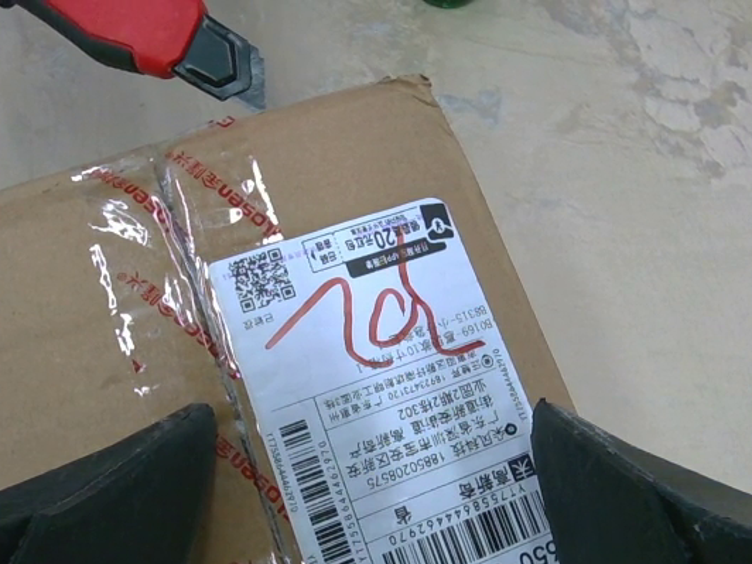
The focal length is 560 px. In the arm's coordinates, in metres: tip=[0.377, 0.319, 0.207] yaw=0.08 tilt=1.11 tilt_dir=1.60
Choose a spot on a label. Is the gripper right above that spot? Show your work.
Label: pixel (378, 368)
Spot straight below the gripper: (367, 417)
Gap right in the picture ≈ 0.003 m
Gap up in the picture ≈ 0.014 m
Picture right, in the arm's axes = (cos(yaw), sin(yaw)) = (cos(0.08), sin(0.08)) = (0.997, 0.080)
Picture up, in the arm's axes = (-sin(yaw), cos(yaw)) = (-0.080, 0.997)
Move = gap right × picture right + gap up × picture up = 0.003 × (0.997, 0.080) + 0.014 × (-0.080, 0.997) = (0.002, 0.014) m
New position = tip + move = (0.377, 0.319) + (0.002, 0.014) = (0.379, 0.333) m
Distance to move = √(0.002² + 0.014²) = 0.014 m
Lined up (within 0.02 m)? 0.014 < 0.02, so yes
